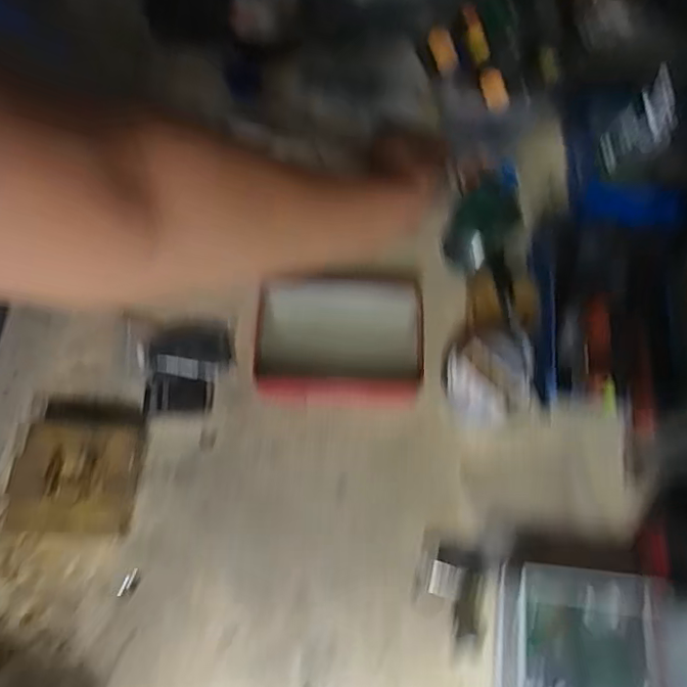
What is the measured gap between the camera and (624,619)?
14.23 inches

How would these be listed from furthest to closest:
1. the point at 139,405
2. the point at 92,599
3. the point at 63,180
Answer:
the point at 139,405 > the point at 92,599 > the point at 63,180

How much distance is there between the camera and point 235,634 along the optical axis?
39.9 cm

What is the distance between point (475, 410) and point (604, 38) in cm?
32.6

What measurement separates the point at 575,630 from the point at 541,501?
0.092 m

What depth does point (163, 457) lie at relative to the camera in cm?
43.3

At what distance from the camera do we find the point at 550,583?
0.380 meters

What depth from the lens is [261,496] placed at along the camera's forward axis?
1.425ft

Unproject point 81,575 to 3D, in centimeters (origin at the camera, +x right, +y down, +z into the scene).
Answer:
(-18.4, 16.3, 40.5)

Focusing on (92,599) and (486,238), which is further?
(486,238)

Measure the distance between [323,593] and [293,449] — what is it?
0.105 meters

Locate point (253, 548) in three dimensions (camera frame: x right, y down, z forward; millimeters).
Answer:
(-66, 150, 421)

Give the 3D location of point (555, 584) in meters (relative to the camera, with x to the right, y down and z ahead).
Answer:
(0.140, 0.159, 0.380)

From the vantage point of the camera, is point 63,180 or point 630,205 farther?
point 630,205

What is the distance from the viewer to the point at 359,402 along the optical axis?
45.3 centimetres

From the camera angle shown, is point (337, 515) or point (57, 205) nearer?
point (57, 205)

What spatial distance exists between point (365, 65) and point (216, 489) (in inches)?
16.89

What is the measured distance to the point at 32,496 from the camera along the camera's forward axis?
1.322ft

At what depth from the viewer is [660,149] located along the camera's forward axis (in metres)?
0.513

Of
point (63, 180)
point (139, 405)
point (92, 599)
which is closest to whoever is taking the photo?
point (63, 180)

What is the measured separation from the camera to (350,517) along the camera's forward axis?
1.402 ft

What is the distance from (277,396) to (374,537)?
0.424 feet

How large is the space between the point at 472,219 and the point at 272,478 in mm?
261
